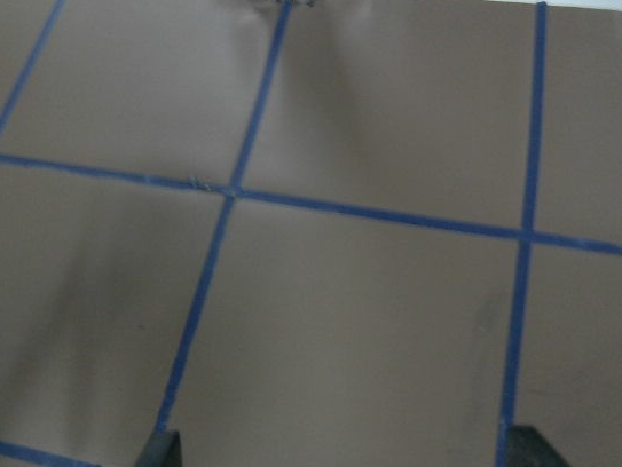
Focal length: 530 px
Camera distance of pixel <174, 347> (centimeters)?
41.3 centimeters, roughly.
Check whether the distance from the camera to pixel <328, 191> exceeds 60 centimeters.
No
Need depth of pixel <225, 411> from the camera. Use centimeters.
39.2 centimeters, roughly.
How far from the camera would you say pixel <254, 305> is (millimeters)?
Estimated at 420 millimeters.
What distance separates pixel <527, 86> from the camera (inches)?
18.5 inches or so.
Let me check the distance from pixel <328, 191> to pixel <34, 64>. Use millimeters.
Around 330 millimeters, point to point.
